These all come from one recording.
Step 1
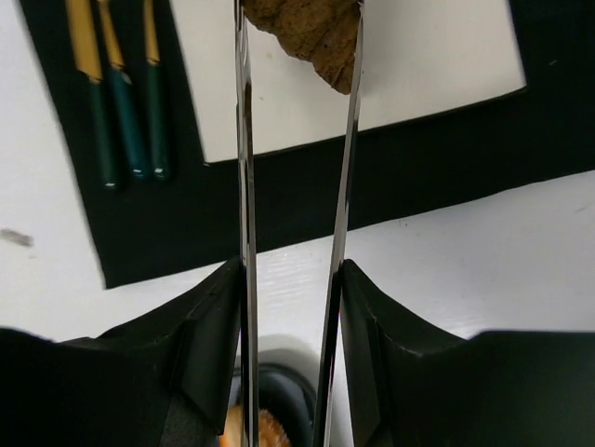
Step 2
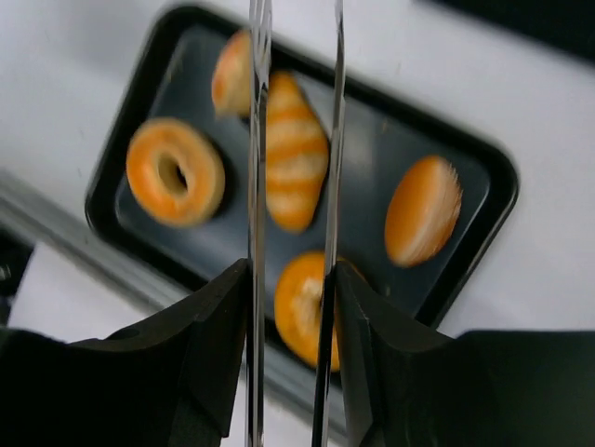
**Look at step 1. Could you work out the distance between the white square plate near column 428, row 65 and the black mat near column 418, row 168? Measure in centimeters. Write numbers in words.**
Six centimetres.

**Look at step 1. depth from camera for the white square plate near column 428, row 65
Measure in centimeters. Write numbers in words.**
Twenty-three centimetres.

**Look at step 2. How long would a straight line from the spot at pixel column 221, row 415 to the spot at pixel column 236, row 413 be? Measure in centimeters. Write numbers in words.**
Twenty-nine centimetres.

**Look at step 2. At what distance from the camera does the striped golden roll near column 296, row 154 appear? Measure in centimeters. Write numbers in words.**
Twenty-nine centimetres.

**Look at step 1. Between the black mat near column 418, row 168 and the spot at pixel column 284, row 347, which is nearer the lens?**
The black mat near column 418, row 168.

